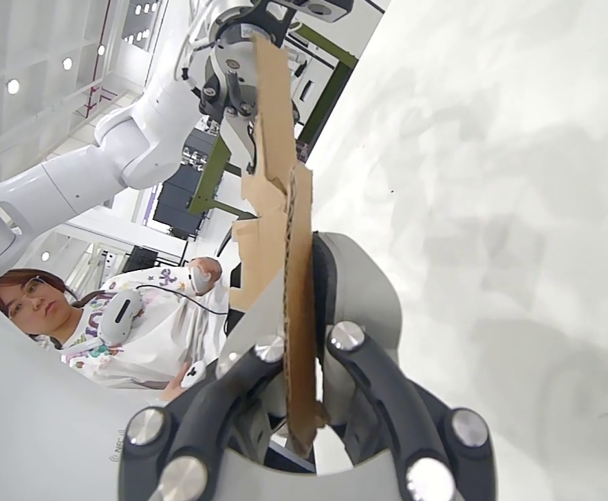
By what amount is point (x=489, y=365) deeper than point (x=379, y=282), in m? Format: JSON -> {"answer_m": 0.116}
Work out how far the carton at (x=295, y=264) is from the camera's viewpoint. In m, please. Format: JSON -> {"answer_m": 0.102}
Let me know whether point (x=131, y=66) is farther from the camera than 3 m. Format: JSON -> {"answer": true}
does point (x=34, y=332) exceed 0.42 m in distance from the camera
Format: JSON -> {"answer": true}
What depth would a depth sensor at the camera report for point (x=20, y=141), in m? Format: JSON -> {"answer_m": 4.807}
